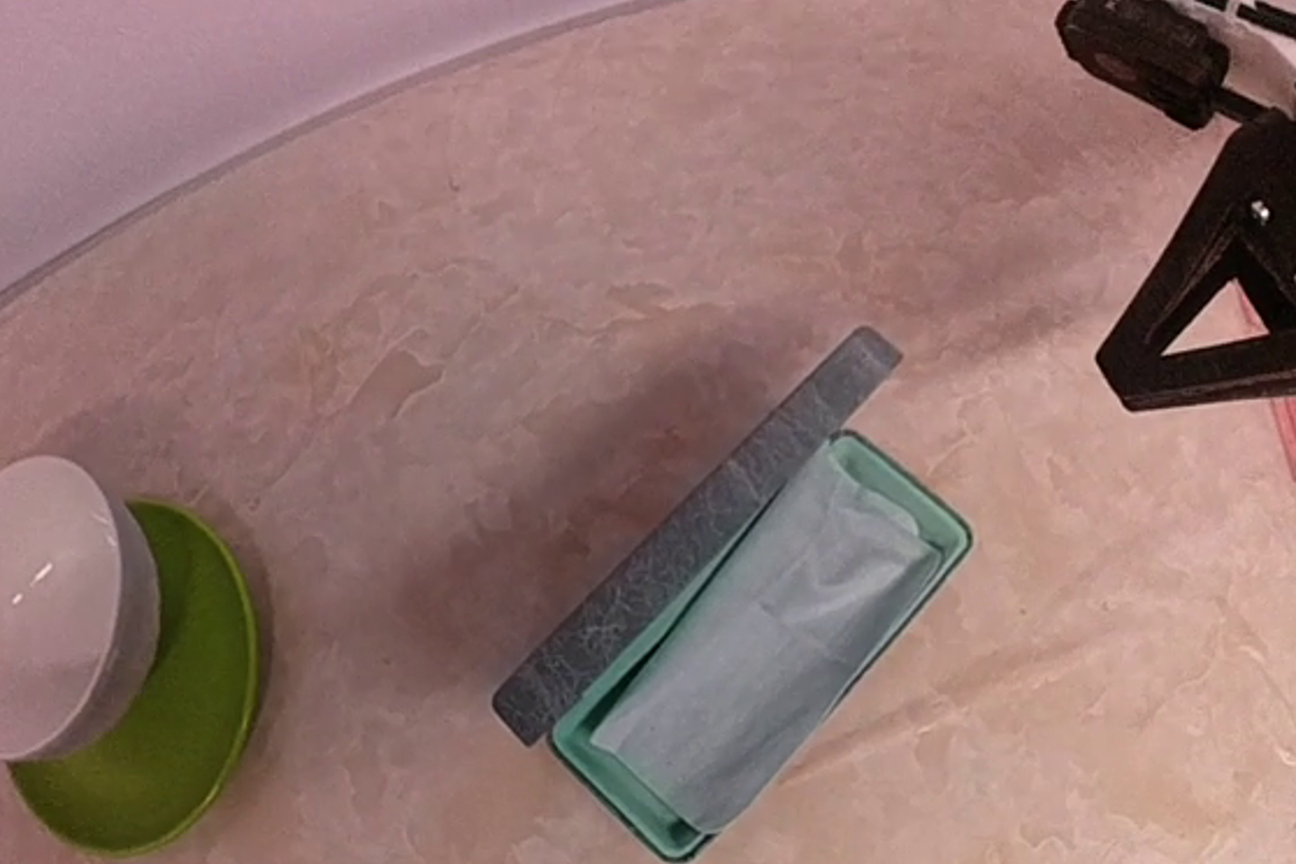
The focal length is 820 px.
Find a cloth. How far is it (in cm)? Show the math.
Position in the image: (818, 586)
Opposite edges: (650, 788), (889, 500)
Span in pixels = sqrt((889 - 650)**2 + (788 - 500)**2) = 374 px
True span ~ 13.8 cm
Depth = focal length * true span / span in pixels = 820 * 13.8 / 374 = 30.3 cm
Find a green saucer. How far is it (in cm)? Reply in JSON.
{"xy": [133, 790], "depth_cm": 27.6}
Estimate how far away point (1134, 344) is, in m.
0.20
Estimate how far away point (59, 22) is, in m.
0.27
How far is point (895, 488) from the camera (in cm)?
30.1
